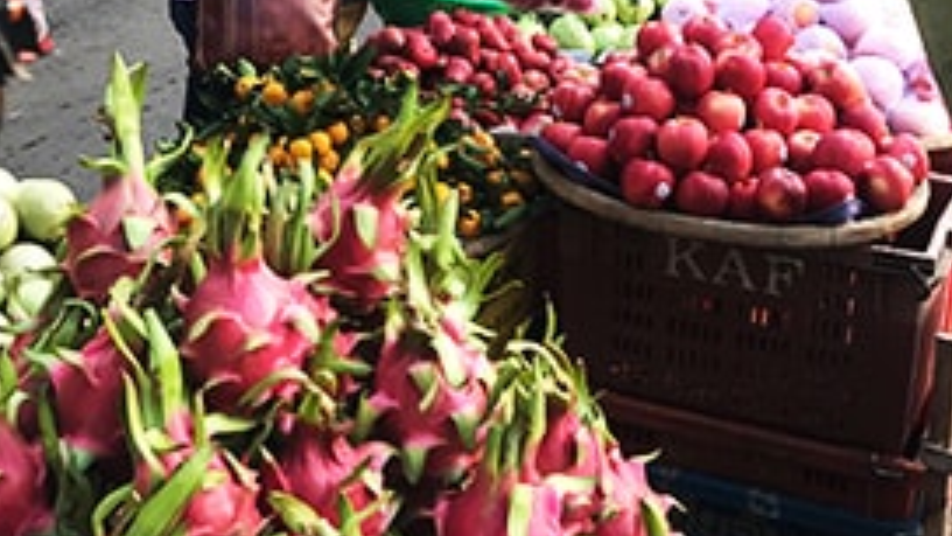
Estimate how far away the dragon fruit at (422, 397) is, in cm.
198.1
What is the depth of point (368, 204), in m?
2.143
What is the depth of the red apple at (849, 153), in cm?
330.5
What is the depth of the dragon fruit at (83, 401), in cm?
190.6
